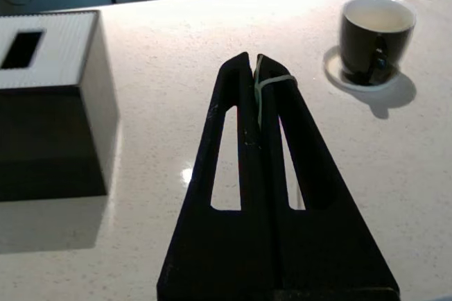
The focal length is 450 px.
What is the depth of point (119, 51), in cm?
68.7
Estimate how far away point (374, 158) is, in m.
0.511
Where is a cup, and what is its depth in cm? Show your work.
Position in the image: (376, 39)
Edge pixels: (339, 34), (405, 47)
Size in pixels = √((405 - 339)² + (47 - 34)²) = 67 px
Physical size ≈ 8.1 cm
Depth = focal length · physical size / size in pixels = 450 · 8.1 / 67 = 54.4 cm
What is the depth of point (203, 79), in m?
0.626
